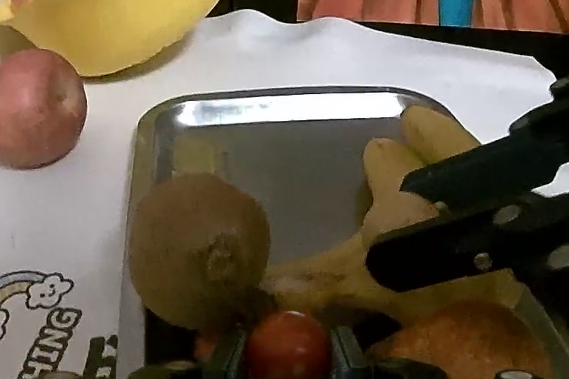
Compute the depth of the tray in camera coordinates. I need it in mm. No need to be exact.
The tray appears at a camera distance of 344mm.

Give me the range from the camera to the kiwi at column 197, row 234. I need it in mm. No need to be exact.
The kiwi at column 197, row 234 appears at a camera distance of 181mm.

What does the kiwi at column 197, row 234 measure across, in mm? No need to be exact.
For the kiwi at column 197, row 234, the width is 50mm.

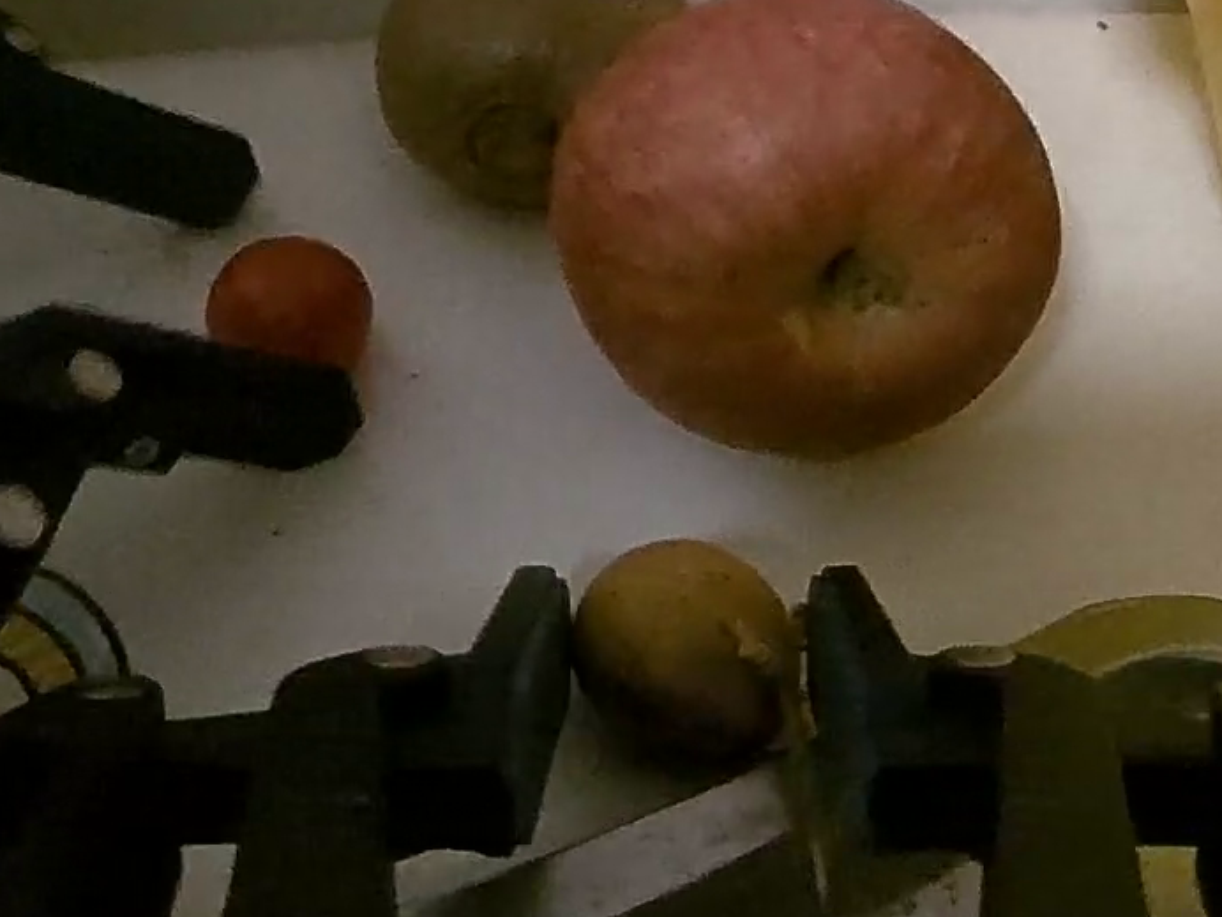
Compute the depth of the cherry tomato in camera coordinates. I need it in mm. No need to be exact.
The cherry tomato appears at a camera distance of 190mm.

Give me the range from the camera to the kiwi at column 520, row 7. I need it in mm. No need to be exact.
The kiwi at column 520, row 7 appears at a camera distance of 212mm.

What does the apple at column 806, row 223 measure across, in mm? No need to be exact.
For the apple at column 806, row 223, the width is 66mm.

